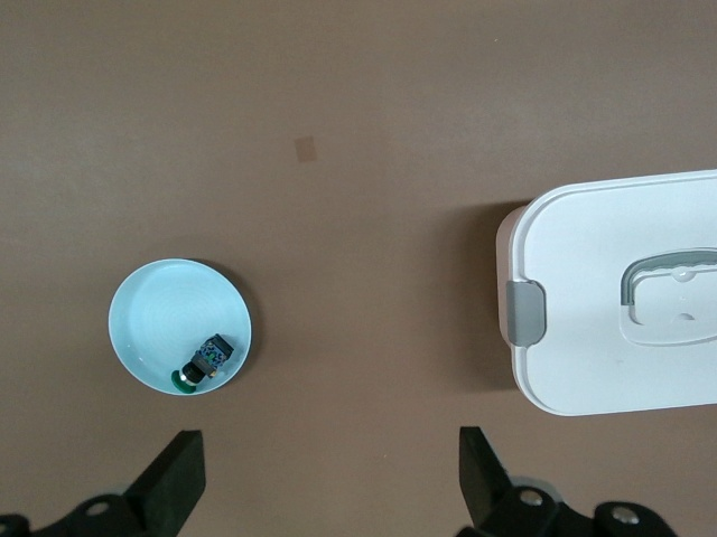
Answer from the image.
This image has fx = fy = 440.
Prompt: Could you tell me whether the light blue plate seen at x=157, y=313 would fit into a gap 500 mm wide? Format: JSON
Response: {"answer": true}

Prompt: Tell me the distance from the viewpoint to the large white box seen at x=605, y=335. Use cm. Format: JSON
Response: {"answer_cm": 43.1}

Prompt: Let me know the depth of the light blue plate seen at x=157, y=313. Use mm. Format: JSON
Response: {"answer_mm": 577}

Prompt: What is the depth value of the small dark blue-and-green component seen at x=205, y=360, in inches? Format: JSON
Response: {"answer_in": 21.9}

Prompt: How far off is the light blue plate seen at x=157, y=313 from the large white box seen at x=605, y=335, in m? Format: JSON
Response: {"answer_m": 0.537}

